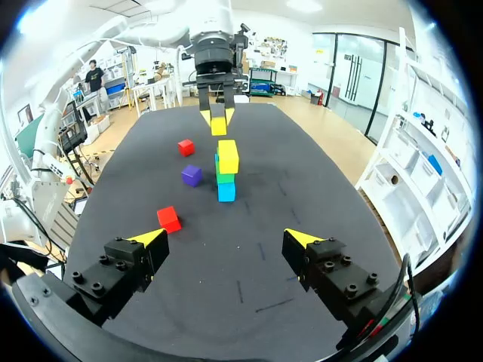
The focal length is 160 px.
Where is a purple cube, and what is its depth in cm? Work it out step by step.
Position in the image: (192, 173)
Edges: (183, 170), (201, 179)
Size in the image = √((201 − 183)² + (179 − 170)²) = 20 px
True size ≈ 4.2 cm
Depth = focal length × true size ÷ size in the image = 160 × 4.2 ÷ 20 = 33.6 cm
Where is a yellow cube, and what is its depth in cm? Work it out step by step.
Position in the image: (229, 157)
Edges: (219, 156), (238, 156)
Size in the image = 238 − 219 = 19 px
True size ≈ 3.1 cm
Depth = focal length × true size ÷ size in the image = 160 × 3.1 ÷ 19 = 26.1 cm
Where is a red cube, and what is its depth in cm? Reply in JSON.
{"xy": [167, 215], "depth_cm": 23.5}
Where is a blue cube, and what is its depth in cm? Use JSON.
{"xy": [227, 190], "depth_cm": 28.6}
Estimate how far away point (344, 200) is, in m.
0.297
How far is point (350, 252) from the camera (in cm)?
20.5
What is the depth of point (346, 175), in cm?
155.2
